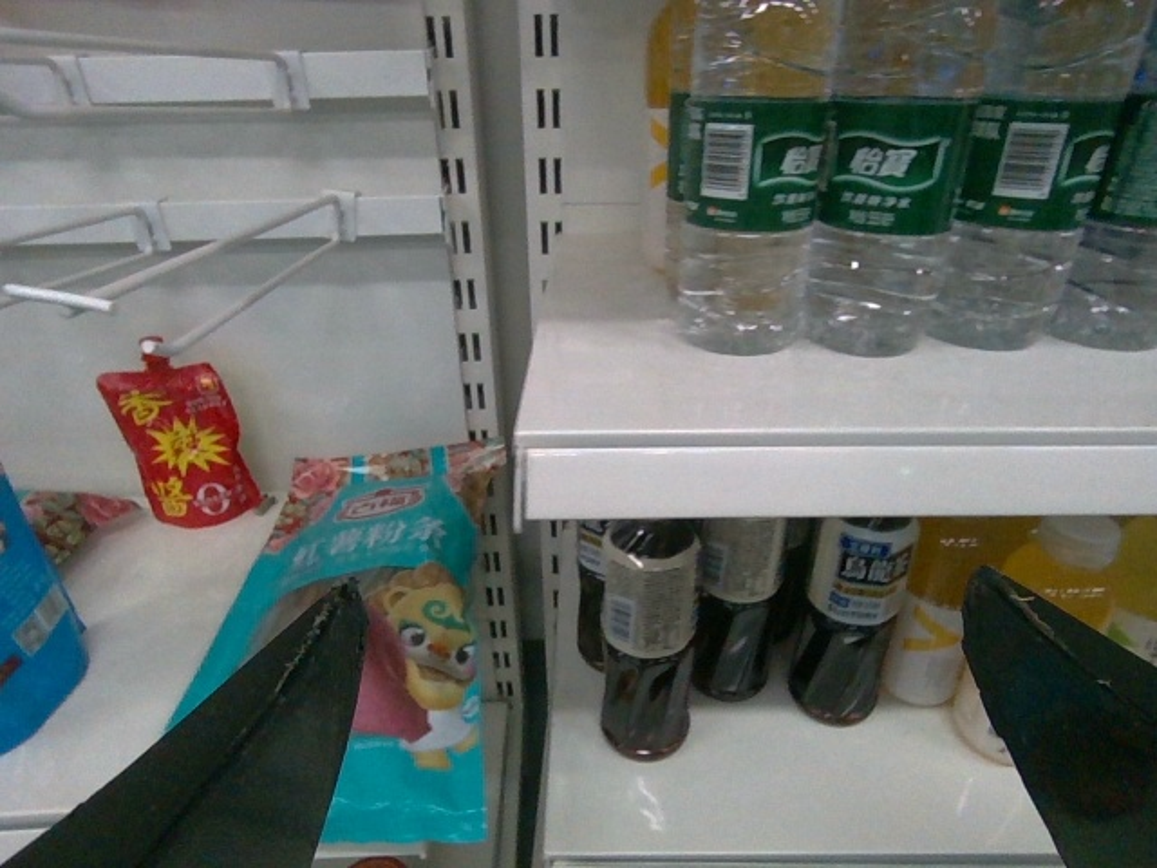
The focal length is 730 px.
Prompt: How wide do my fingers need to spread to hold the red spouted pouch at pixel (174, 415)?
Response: About 94 mm

